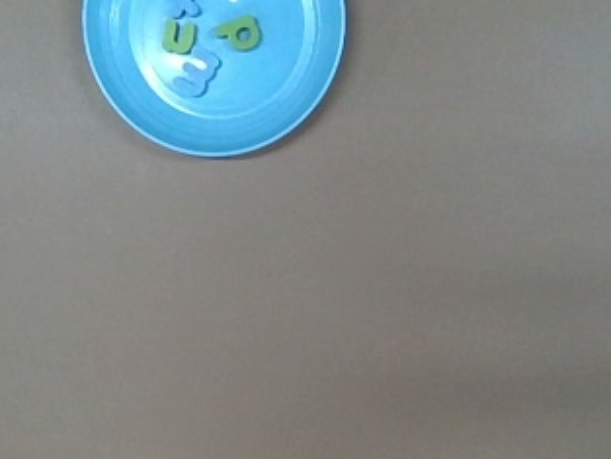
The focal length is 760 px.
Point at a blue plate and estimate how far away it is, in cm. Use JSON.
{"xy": [215, 16], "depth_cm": 58.7}
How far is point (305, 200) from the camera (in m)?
0.614
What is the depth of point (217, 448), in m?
0.653
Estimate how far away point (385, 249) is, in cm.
61.9
